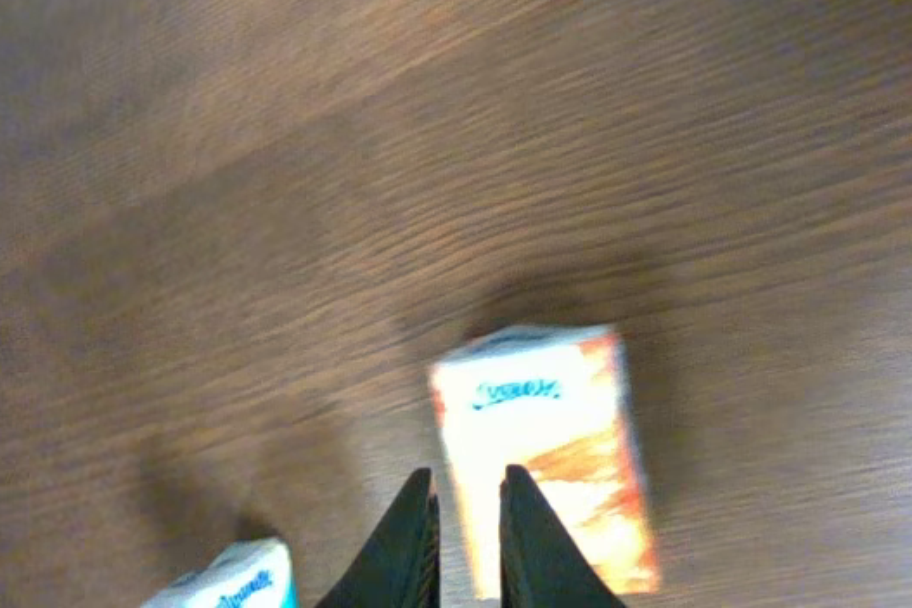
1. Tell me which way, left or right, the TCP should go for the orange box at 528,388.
Should be right.
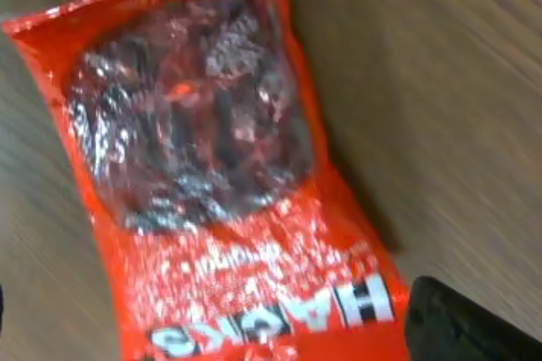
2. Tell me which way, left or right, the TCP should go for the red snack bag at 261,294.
Should be right.
